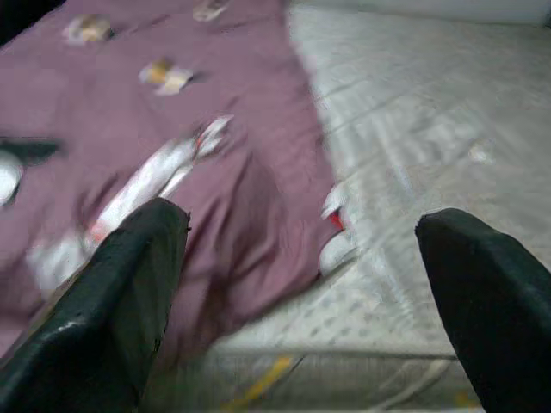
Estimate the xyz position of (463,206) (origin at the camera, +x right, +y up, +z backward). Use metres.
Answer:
(0.258, -0.004, -0.487)

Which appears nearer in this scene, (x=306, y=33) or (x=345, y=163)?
(x=345, y=163)

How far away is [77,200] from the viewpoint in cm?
31.1

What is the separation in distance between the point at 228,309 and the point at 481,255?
0.264 meters

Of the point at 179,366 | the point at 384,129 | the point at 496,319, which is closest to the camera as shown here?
the point at 496,319

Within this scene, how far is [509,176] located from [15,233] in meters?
0.643

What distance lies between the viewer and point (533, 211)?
497 mm

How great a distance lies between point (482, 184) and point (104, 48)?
0.760m

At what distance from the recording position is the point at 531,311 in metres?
0.060

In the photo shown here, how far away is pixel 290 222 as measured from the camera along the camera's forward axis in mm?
382

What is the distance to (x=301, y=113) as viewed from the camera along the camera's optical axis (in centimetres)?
58.2

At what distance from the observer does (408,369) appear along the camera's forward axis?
319mm

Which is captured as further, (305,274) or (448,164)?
(448,164)

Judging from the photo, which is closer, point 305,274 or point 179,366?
point 179,366

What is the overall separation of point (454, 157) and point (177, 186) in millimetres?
477

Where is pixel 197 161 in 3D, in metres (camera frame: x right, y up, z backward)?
(-0.085, 0.045, -0.378)

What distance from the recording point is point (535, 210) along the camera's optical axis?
0.500 m

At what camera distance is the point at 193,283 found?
0.256 metres

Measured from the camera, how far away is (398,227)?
1.456 feet

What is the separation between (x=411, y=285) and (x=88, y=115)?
50.3 centimetres

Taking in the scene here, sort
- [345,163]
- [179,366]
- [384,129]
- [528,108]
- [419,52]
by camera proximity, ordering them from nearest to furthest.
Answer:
[179,366] → [345,163] → [384,129] → [528,108] → [419,52]

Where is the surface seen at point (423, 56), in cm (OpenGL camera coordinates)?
(41.2, 41.6, -99.4)

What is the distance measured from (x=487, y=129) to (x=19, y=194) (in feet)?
2.502
